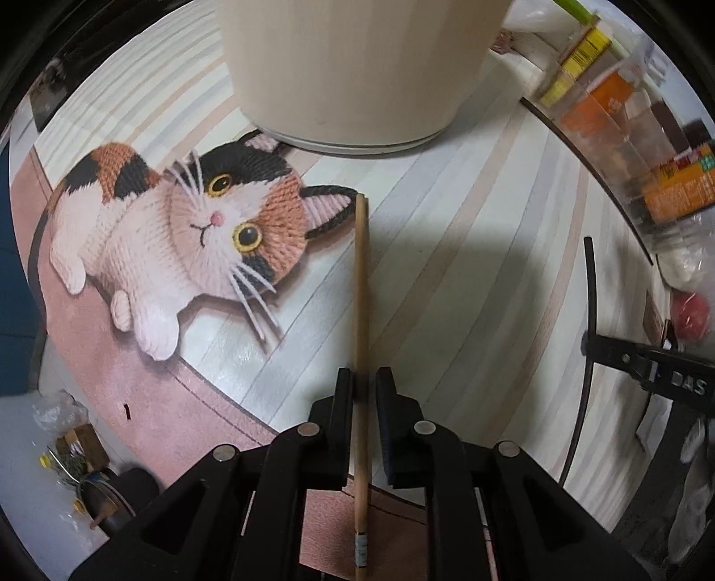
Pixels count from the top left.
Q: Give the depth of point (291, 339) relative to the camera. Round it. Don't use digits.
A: twelve centimetres
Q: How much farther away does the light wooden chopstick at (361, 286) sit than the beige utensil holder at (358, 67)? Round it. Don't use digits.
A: five centimetres
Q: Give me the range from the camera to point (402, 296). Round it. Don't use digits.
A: thirteen centimetres
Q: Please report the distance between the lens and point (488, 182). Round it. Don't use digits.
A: fifteen centimetres
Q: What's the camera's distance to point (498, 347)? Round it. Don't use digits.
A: fourteen centimetres
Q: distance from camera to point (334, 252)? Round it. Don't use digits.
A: thirteen centimetres
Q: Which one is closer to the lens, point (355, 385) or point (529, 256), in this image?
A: point (355, 385)
